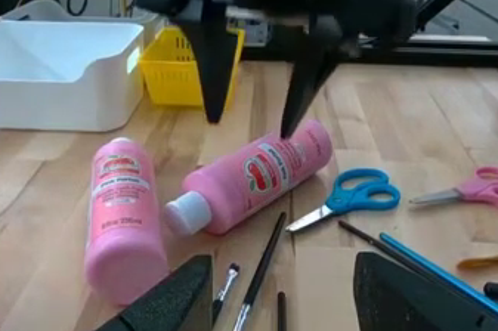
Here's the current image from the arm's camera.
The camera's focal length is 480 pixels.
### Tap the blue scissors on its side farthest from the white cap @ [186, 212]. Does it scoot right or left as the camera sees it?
Left.

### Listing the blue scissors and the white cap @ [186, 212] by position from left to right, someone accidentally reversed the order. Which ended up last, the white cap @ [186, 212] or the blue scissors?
The white cap.

